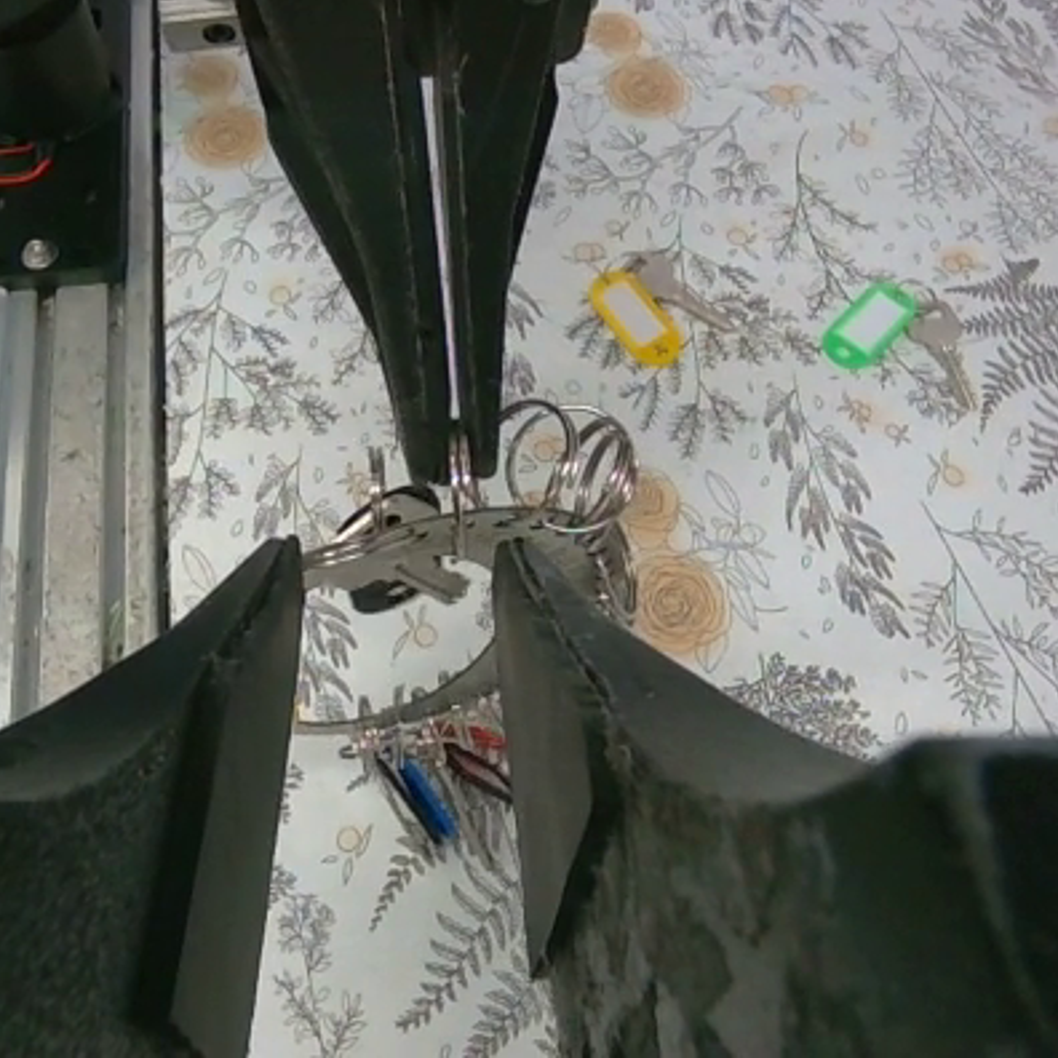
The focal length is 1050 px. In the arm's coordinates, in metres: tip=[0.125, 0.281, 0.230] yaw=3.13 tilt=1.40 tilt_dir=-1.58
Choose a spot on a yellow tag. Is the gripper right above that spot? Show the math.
Yellow tag: at (642, 324)
Spot straight below the gripper: (407, 830)
Error right in the picture ≈ 0.098 m
Error up in the picture ≈ 0.198 m
Picture right, in the arm's axes = (cos(yaw), sin(yaw)) = (cos(3.13), sin(3.13)) = (-1.000, 0.012)
Picture up, in the arm's axes = (-sin(yaw), cos(yaw)) = (-0.012, -1.000)
Move = error right × picture right + error up × picture up = 0.098 × (-1.000, 0.012) + 0.198 × (-0.012, -1.000) = (-0.100, -0.197) m
Goal = tip + move = (0.125, 0.281) + (-0.100, -0.197) = (0.025, 0.084) m
Distance to move = √((-0.100)² + (-0.197)²) = 0.221 m
Lined up (within 0.02 m)? 0.221 ≥ 0.02, so no
